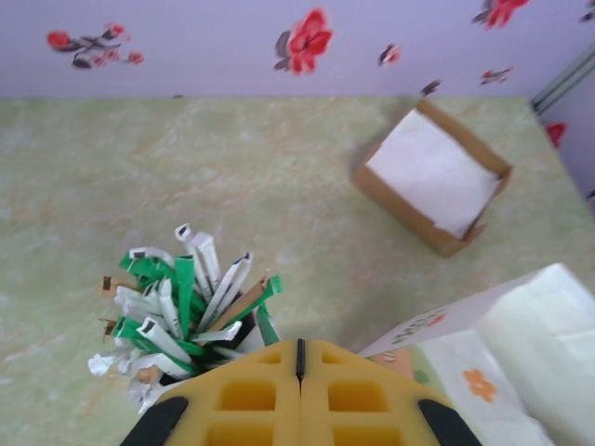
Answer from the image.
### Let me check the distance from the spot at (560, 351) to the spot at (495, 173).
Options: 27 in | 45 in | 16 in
16 in

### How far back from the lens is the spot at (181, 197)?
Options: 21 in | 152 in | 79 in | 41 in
21 in

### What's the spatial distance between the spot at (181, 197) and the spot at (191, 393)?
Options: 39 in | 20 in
20 in

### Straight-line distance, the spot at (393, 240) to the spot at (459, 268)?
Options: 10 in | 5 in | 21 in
5 in

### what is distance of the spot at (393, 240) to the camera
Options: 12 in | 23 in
23 in

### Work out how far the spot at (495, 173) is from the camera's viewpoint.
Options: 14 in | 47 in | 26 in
26 in

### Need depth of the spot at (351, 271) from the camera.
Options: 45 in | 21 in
21 in

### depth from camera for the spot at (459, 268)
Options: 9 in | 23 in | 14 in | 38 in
23 in

